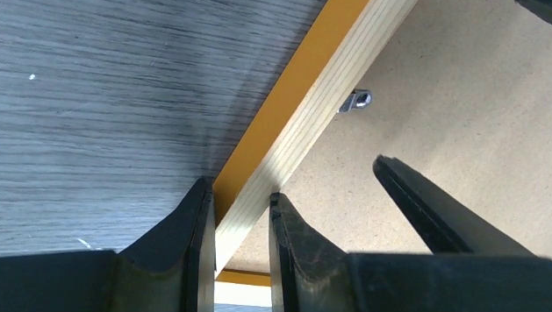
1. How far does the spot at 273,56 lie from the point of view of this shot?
5.0 inches.
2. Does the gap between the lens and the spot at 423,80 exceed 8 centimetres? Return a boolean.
True
